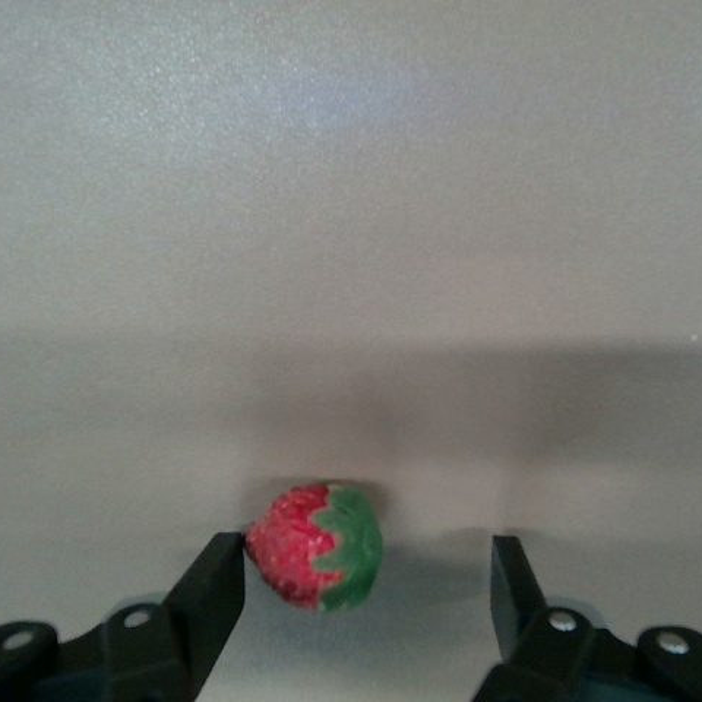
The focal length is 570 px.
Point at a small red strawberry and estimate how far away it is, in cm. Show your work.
Pixel: (315, 541)
Opposite edges: (246, 547), (380, 547)
Size in pixels = 380 − 246 = 134 px
True size ≈ 3.4 cm
Distance from the camera = focal length × true size ÷ size in pixels = 570 × 3.4 ÷ 134 = 14.5 cm
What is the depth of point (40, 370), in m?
0.150
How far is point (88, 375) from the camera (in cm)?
15.0
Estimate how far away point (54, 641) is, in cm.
10.7
